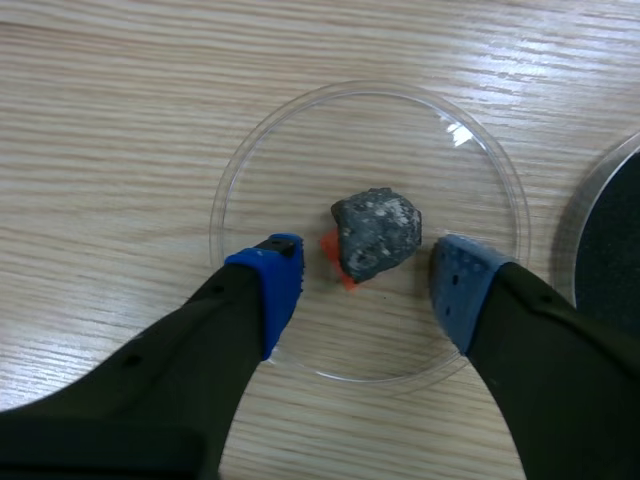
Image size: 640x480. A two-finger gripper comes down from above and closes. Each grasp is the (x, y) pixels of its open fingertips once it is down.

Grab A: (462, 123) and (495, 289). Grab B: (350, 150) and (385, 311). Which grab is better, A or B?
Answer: B

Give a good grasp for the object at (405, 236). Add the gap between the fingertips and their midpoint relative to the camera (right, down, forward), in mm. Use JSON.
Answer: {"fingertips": [[306, 273], [446, 189]], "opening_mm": 48, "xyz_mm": [15, -4, 117]}

